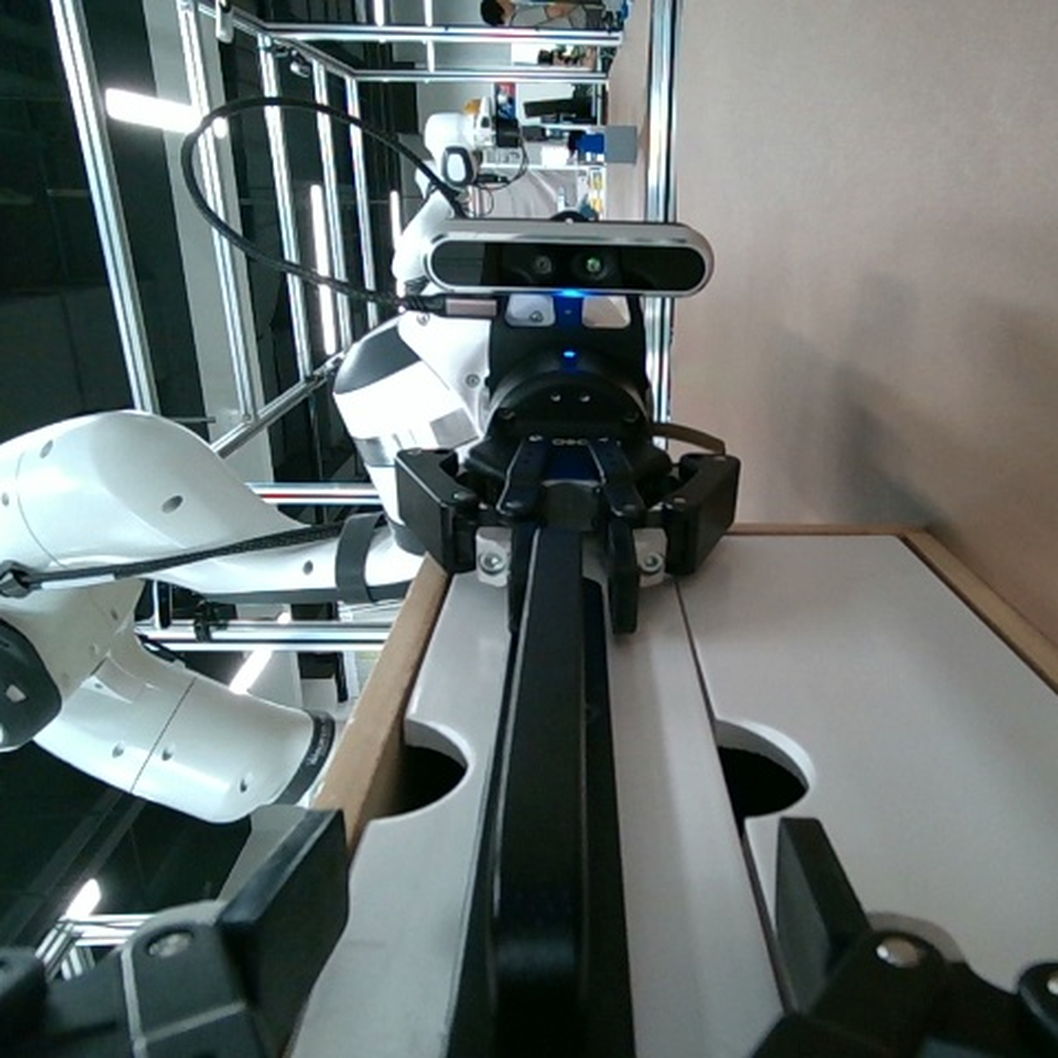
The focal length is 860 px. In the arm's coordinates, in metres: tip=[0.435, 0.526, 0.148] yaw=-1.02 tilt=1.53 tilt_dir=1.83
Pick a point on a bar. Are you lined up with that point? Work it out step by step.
Bar: at (549, 704)
Going straight down, the gripper lands at: (566, 842)
Gap right in the picture ≈ 0.003 m
Gap up in the picture ≈ 0.026 m
Picture right, in the arm's axes = (cos(yaw), sin(yaw)) = (cos(-1.02), sin(-1.02)) = (0.523, -0.852)
Picture up, in the arm's axes = (-sin(yaw), cos(yaw)) = (0.852, 0.523)
Move = gap right * picture right + gap up * picture up = 0.003 * (0.523, -0.852) + 0.026 * (0.852, 0.523) = (0.024, 0.011) m
Goal = tip + move = (0.435, 0.526) + (0.024, 0.011) = (0.459, 0.537) m
Length of the move = sqrt(0.024^2 + 0.011^2) = 0.026 m
Lined up (within 0.02 m)? 0.026 >= 0.02, so no
